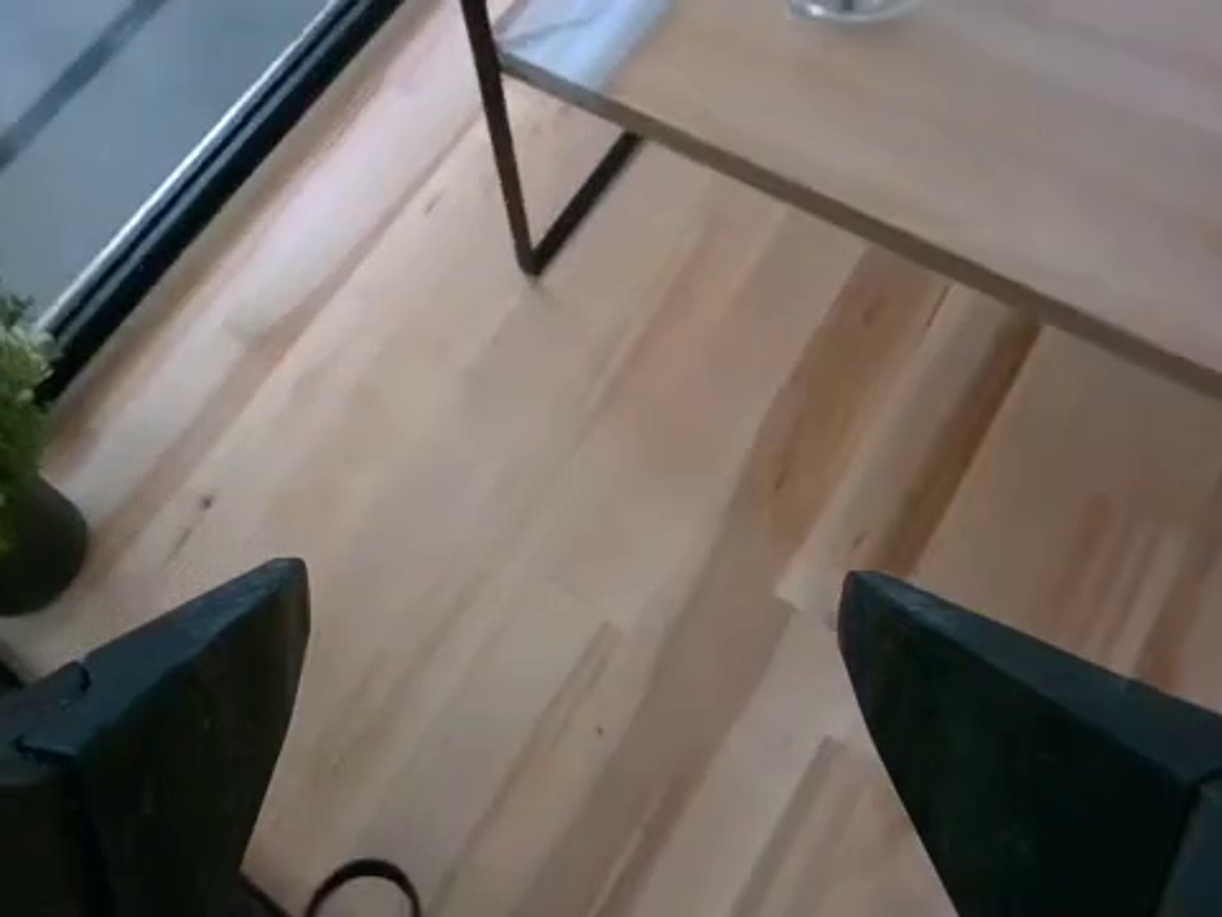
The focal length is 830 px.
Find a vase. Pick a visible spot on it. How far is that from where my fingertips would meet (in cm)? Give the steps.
Where the fingertips would meet: at (588, 609), depth ~ 11.0 cm
Vase: at (39, 569), depth ~ 37.6 cm
Ahead = object depth - fingertip depth = 37.6 - 11.0 = 26.6 cm
Right of the fingertips ~ -22.7 cm
Down from the fingertips ~ 2.9 cm
Distance = sqrt(ahead**2 + right**2 + down**2) = sqrt(26.6**2 + (-22.7)**2 + 2.9**2) = 35.1 cm
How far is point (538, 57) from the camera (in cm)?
28.9
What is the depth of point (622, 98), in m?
0.28
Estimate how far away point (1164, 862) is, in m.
0.06
